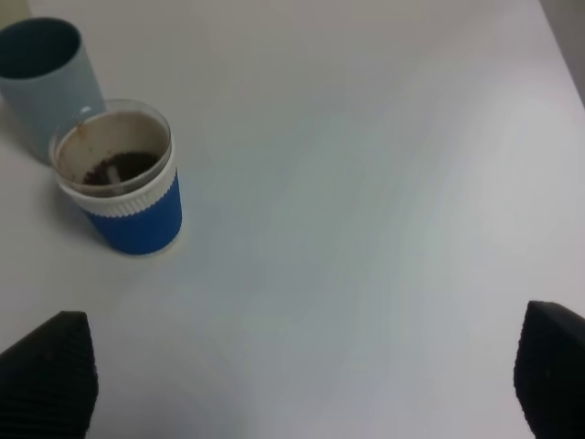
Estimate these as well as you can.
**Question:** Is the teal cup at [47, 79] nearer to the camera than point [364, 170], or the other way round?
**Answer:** The teal cup at [47, 79]

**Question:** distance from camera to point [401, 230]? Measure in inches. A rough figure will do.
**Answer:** 17 inches

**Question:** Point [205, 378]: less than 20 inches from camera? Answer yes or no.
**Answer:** Yes

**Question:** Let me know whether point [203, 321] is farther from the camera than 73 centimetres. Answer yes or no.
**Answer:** No

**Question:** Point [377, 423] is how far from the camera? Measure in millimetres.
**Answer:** 340 millimetres

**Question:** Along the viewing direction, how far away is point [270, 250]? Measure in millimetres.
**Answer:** 416 millimetres

